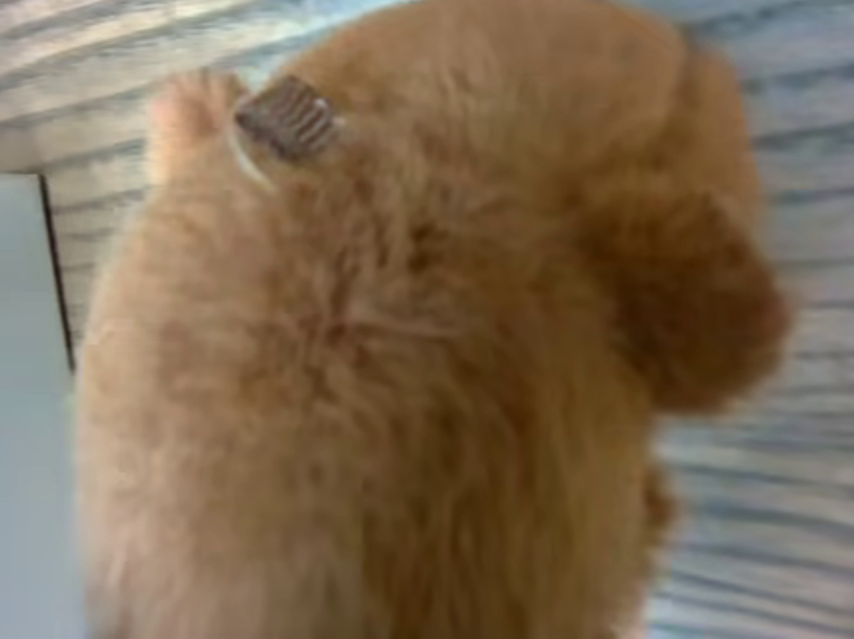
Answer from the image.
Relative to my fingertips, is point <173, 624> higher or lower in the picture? Point <173, 624> is lower in the picture.
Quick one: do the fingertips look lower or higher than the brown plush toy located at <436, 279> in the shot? In the shot, the fingertips appear lower than the brown plush toy located at <436, 279>.
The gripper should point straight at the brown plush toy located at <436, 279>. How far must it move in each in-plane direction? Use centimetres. About 0.8 cm right and 4.7 cm up.
